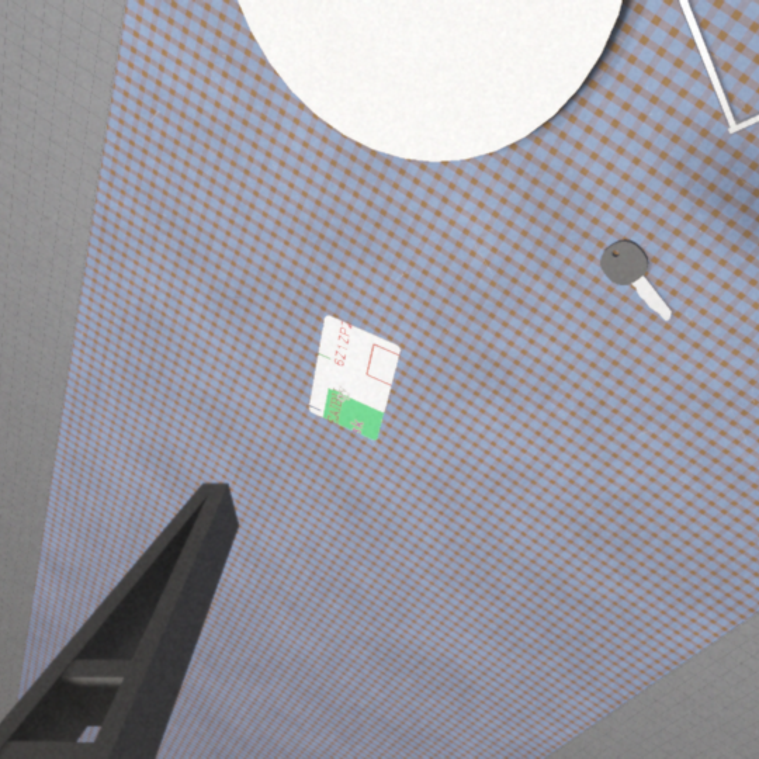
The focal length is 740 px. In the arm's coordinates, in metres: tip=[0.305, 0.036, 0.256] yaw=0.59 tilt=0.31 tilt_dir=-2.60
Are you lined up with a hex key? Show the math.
Hex key: at (717, 80)
Spot straight below the gripper: (707, 73)
Offset right in the picture: about 0.006 m
Offset up in the picture: about -0.003 m
Picture right, in the arm's axes = (cos(yaw), sin(yaw)) = (cos(0.59), sin(0.59)) = (0.831, 0.556)
Picture up, in the arm's axes = (-sin(yaw), cos(yaw)) = (-0.556, 0.831)
Move = offset right * picture right + offset up * picture up = 0.006 * (0.831, 0.556) + (-0.003) * (-0.556, 0.831) = (0.007, 0.001) m
Target = tip + move = (0.305, 0.036) + (0.007, 0.001) = (0.312, 0.037) m
Length of the move = sqrt(0.007^2 + 0.001^2) = 0.007 m
Lined up (within 0.02 m)? 0.007 < 0.02, so yes
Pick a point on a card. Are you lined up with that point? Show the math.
Card: at (353, 377)
Spot straight below the gripper: (707, 73)
Offset right in the picture: about -0.198 m
Offset up in the picture: about -0.207 m
Picture right, in the arm's axes = (cos(yaw), sin(yaw)) = (cos(0.59), sin(0.59)) = (0.831, 0.556)
Picture up, in the arm's axes = (-sin(yaw), cos(yaw)) = (-0.556, 0.831)
Move = offset right * picture right + offset up * picture up = -0.198 * (0.831, 0.556) + (-0.207) * (-0.556, 0.831) = (-0.049, -0.282) m
Target = tip + move = (0.305, 0.036) + (-0.049, -0.282) = (0.256, -0.246) m
Length of the move = sqrt((-0.049)^2 + (-0.282)^2) = 0.286 m
Lined up (within 0.02 m)? 0.286 >= 0.02, so no
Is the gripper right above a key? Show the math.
Key: at (633, 273)
Spot straight below the gripper: (707, 73)
Offset right in the picture: about -0.021 m
Offset up in the picture: about -0.101 m
Picture right, in the arm's axes = (cos(yaw), sin(yaw)) = (cos(0.59), sin(0.59)) = (0.831, 0.556)
Picture up, in the arm's axes = (-sin(yaw), cos(yaw)) = (-0.556, 0.831)
Move = offset right * picture right + offset up * picture up = -0.021 * (0.831, 0.556) + (-0.101) * (-0.556, 0.831) = (0.039, -0.096) m
Target = tip + move = (0.305, 0.036) + (0.039, -0.096) = (0.344, -0.060) m
Length of the move = sqrt(0.039^2 + (-0.096)^2) = 0.104 m
Lined up (within 0.02 m)? 0.104 >= 0.02, so no
